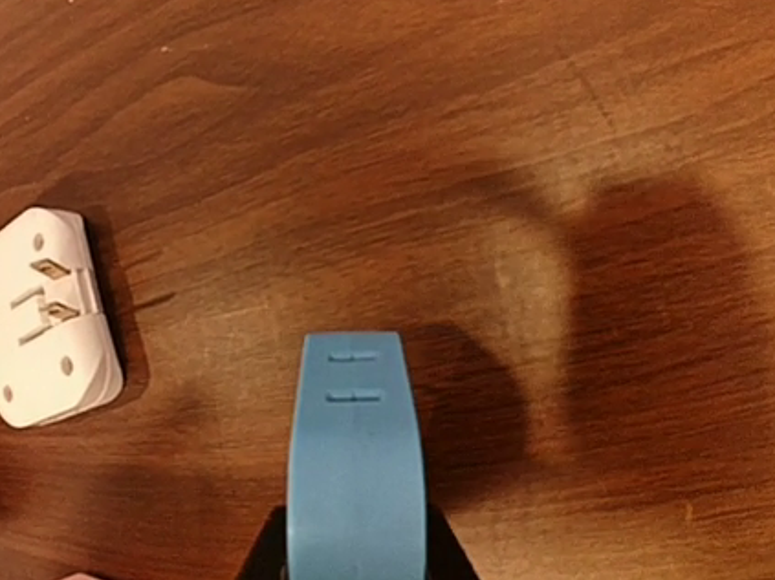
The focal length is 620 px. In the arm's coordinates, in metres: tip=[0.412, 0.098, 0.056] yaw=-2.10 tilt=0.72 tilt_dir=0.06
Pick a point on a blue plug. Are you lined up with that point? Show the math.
Blue plug: pixel (358, 445)
Spot straight below the gripper: (441, 469)
Gap right in the image ≈ 0.010 m (measured in the arm's xy plane; from this camera angle, the point appears left of the landing spot)
Gap up in the image ≈ 0.020 m
Image right, in the arm's axes = (cos(yaw), sin(yaw)) = (cos(-2.10), sin(-2.10)) = (-0.505, -0.863)
Image up, in the arm's axes = (-sin(yaw), cos(yaw)) = (0.863, -0.505)
Move = gap right * image right + gap up * image up = 0.010 * (-0.505, -0.863) + 0.020 * (0.863, -0.505) = (0.012, -0.019) m
New position = tip + move = (0.412, 0.098) + (0.012, -0.019) = (0.424, 0.079) m
Length of the move = sqrt(0.012^2 + (-0.019)^2) = 0.022 m
Lined up (within 0.02 m)? 0.022 >= 0.02, so no
